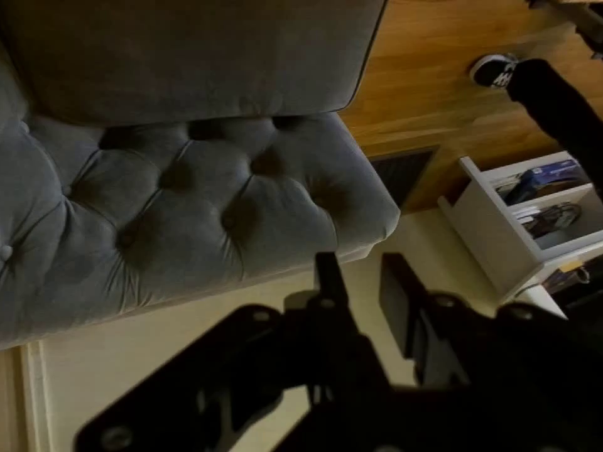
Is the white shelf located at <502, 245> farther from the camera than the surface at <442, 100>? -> Yes.
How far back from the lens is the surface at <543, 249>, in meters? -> About 2.188 m.
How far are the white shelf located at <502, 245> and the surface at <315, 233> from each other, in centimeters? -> About 164.1 cm.
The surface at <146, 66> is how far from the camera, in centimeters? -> About 67.1 cm.
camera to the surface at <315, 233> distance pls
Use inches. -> About 30.4 in.
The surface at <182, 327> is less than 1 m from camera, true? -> No.
